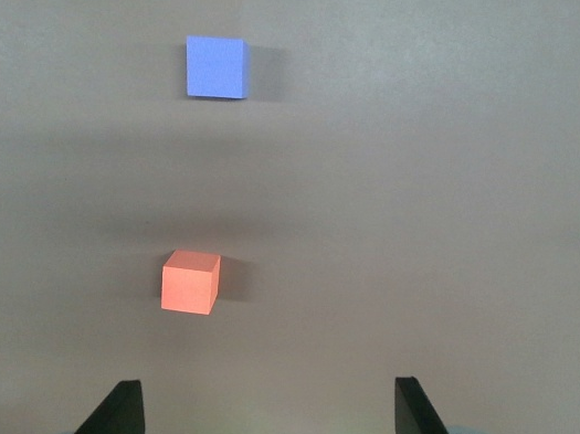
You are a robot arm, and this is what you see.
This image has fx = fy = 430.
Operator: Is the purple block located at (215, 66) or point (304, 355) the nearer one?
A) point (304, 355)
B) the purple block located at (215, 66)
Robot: B) the purple block located at (215, 66)
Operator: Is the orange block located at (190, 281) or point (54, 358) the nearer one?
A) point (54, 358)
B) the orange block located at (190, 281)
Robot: B) the orange block located at (190, 281)
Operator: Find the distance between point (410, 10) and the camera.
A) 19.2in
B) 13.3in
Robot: A) 19.2in
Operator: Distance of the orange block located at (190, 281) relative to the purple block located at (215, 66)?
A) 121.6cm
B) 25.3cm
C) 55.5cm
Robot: B) 25.3cm
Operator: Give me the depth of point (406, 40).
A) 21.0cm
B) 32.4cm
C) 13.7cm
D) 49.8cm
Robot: D) 49.8cm
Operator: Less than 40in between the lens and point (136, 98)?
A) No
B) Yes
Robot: B) Yes
